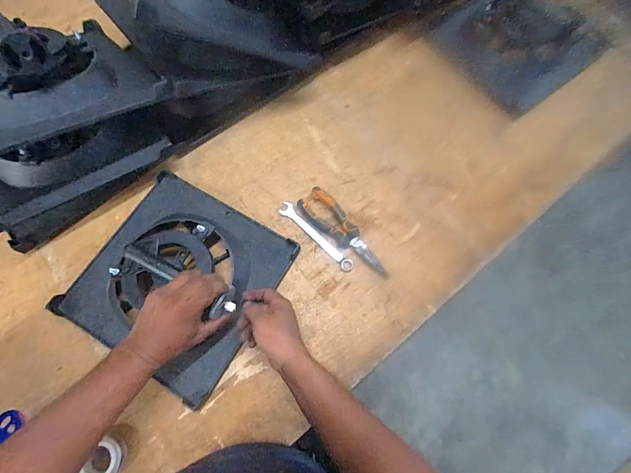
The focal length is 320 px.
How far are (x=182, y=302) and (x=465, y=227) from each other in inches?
19.62

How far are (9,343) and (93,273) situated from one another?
0.17 metres

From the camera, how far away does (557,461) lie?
116.8 centimetres

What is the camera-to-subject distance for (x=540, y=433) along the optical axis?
3.921ft

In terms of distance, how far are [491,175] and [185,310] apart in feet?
1.98

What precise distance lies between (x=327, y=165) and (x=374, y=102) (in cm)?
18.3

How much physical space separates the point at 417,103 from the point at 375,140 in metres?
0.14

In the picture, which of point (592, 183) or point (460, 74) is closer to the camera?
point (460, 74)

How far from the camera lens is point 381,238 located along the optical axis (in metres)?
0.59

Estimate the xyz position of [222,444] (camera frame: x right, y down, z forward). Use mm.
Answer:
(-141, 314, 478)

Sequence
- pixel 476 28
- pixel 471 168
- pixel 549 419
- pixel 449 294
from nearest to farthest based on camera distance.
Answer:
pixel 449 294 < pixel 471 168 < pixel 476 28 < pixel 549 419

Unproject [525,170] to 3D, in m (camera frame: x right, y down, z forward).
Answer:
(0.416, -0.132, 0.626)

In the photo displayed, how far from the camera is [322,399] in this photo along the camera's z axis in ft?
1.30

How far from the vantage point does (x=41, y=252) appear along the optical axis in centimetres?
56.2

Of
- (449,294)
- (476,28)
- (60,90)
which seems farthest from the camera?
(476,28)

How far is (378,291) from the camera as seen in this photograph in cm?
55.4

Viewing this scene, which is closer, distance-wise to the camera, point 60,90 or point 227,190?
point 60,90

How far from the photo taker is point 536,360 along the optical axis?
48.70 inches

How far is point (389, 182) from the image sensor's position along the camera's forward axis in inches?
24.73

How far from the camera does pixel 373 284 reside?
1.826 ft

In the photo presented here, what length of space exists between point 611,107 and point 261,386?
38.34 inches

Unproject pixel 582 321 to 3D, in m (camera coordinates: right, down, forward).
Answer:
(1.012, 0.321, 1.199)

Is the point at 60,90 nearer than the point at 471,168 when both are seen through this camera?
Yes
